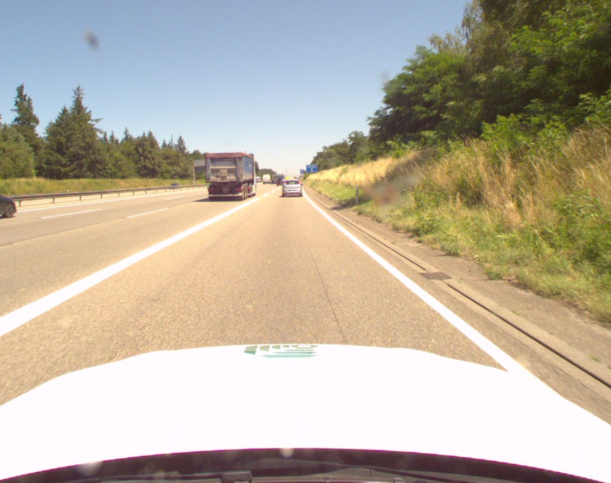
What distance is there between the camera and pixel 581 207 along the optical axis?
661 cm

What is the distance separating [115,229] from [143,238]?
286 centimetres

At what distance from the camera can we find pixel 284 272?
742cm

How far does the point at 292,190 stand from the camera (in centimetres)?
3545

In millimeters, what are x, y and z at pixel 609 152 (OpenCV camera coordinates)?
(5025, -1487, 7748)

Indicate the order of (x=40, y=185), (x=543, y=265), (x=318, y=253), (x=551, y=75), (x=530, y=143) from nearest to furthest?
(x=543, y=265) < (x=318, y=253) < (x=530, y=143) < (x=551, y=75) < (x=40, y=185)

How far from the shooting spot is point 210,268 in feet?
25.4

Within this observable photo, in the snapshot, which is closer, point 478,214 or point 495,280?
point 495,280

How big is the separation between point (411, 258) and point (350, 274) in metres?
1.96

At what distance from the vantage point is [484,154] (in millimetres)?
13018

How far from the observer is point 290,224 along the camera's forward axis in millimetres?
14843

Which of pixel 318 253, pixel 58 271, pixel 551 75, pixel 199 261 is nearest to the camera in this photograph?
pixel 58 271

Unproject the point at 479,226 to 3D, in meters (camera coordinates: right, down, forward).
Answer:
(3.30, -0.33, 8.98)

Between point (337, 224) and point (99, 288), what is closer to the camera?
point (99, 288)

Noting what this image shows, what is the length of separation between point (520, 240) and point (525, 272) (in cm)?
132

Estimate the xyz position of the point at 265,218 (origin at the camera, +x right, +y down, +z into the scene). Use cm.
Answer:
(-155, -91, 1729)

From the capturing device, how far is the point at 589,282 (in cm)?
586

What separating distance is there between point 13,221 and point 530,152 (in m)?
17.8

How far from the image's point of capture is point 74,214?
65.7 feet

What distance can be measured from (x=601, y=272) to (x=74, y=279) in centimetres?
729

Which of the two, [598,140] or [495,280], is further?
[598,140]

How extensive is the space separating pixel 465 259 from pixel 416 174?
33.3 feet

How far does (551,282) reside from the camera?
6.01m
